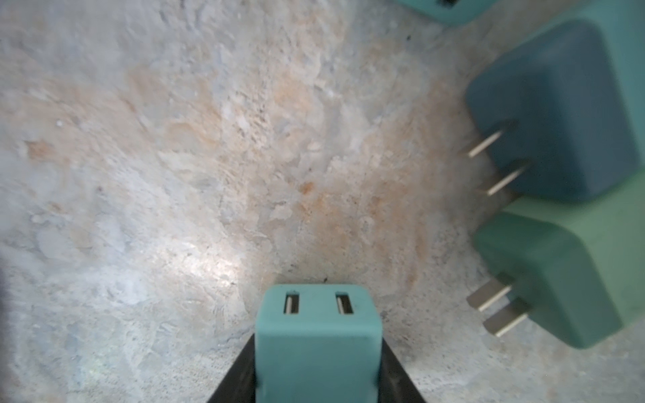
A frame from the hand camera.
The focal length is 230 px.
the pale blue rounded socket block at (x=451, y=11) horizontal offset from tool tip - 4 cm right.
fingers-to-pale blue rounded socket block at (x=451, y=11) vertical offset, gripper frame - 11 cm up.
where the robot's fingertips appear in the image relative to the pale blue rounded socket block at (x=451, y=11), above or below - Below.
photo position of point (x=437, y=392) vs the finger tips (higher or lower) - Lower.
